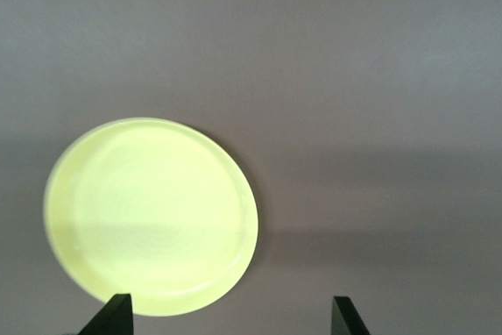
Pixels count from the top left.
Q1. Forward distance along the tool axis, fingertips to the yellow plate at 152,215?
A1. 148 mm in the pointing direction.

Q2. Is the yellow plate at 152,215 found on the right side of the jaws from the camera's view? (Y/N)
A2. N

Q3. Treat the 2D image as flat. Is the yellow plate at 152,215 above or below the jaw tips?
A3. The yellow plate at 152,215 appears above the jaw tips in the 2D image.

